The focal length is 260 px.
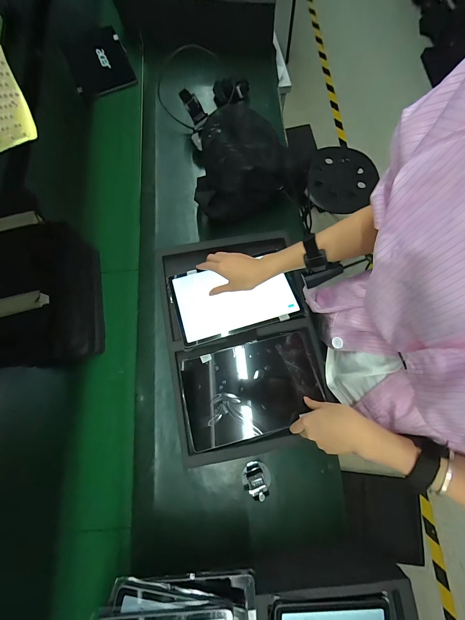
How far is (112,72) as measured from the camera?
0.829m

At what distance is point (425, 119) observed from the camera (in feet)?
0.784

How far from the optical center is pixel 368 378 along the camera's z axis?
37.7 cm

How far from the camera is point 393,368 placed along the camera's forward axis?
343 millimetres

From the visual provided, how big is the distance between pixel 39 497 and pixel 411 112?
2.713 feet

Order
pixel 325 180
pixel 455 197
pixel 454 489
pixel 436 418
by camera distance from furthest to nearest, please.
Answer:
pixel 325 180 → pixel 454 489 → pixel 436 418 → pixel 455 197

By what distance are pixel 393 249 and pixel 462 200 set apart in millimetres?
58

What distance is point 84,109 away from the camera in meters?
0.804

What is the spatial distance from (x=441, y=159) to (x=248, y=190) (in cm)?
38.2

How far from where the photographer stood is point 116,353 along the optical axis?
1.794ft

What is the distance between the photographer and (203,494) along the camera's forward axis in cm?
48.2

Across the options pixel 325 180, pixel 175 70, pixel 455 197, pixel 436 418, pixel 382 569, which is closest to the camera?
pixel 455 197

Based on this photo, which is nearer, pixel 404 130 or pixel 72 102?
pixel 404 130

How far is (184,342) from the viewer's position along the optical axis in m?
0.502

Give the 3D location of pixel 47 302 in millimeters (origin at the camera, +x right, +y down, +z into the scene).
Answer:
(-295, -13, 410)

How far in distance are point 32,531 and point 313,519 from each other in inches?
20.79

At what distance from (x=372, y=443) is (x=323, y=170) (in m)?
0.996

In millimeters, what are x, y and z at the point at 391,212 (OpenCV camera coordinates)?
(135, -83, 218)

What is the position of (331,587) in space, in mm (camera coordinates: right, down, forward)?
(141, 395, 366)

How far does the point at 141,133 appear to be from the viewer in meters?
0.744

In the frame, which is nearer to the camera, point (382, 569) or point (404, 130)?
point (404, 130)

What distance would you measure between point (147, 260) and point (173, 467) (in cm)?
43.4

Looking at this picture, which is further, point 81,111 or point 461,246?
point 81,111
